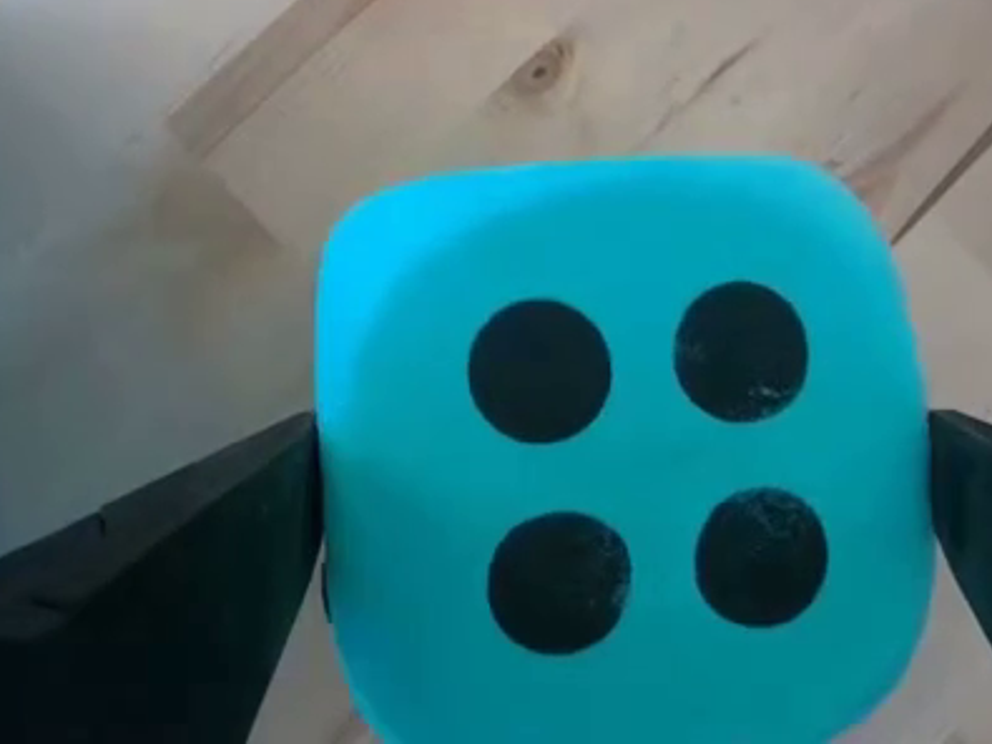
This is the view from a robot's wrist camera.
Depth estimate for the teal die, please. Round it. I'd say 4 in.
